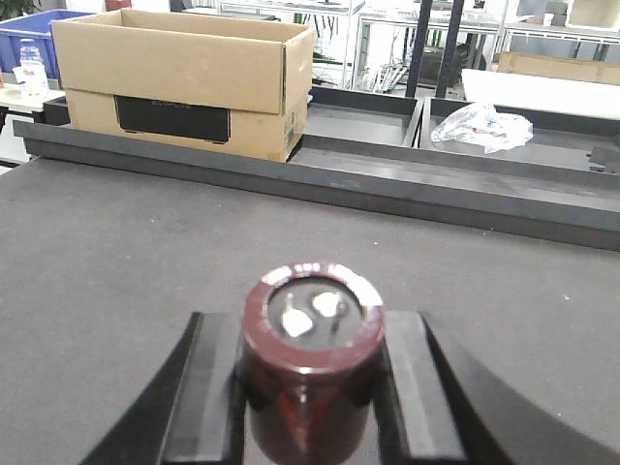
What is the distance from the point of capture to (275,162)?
3.064 feet

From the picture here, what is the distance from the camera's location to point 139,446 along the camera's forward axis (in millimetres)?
75

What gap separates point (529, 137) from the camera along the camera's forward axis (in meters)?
1.523

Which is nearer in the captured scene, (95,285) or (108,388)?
(108,388)

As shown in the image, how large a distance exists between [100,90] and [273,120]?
1.178 ft

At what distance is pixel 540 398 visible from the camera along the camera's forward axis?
57.0cm

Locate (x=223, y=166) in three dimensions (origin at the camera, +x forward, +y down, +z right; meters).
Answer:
(0.968, -0.108, -0.172)

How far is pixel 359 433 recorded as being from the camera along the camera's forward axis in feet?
0.361

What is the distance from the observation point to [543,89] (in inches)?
82.17

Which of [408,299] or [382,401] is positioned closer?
[382,401]

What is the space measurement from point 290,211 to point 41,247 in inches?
16.73

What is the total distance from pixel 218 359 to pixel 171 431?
2.0 centimetres

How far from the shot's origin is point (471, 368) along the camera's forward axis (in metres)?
0.093

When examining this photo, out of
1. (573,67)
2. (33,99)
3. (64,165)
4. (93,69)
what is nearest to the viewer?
(93,69)

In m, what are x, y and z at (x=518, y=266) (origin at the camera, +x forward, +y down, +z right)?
(0.806, 0.079, 0.351)

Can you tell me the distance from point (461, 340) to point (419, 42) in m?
1.396

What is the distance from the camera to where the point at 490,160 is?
1116mm

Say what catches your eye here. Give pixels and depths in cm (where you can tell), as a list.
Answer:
- raised dark rail [320, 185]: 93.9 cm
- dark grey felt table [117, 252]: 77.8 cm
- open brown cardboard box [185, 81]: 92.9 cm
- crumpled clear plastic bag [481, 127]
- blue plastic bin [24, 33]: 159.8 cm
